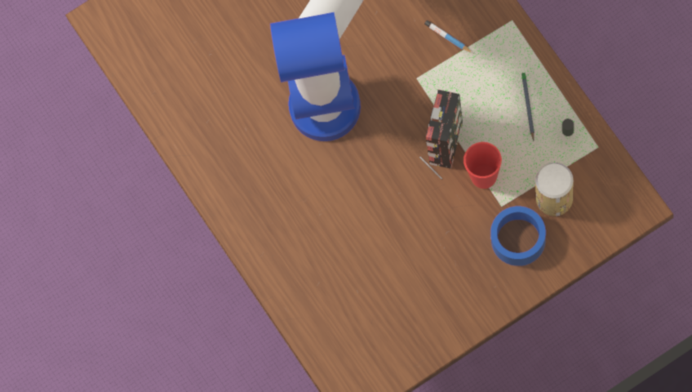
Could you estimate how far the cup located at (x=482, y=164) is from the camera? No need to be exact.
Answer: about 17 feet
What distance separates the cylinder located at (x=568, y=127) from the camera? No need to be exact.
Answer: about 17 feet
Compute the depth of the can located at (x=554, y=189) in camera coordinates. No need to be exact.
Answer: about 17 feet
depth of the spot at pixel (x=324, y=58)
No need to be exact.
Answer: about 16 feet
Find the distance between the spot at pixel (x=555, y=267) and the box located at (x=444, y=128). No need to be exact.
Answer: about 1 foot
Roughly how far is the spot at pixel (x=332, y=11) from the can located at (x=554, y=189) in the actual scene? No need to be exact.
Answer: about 2 feet
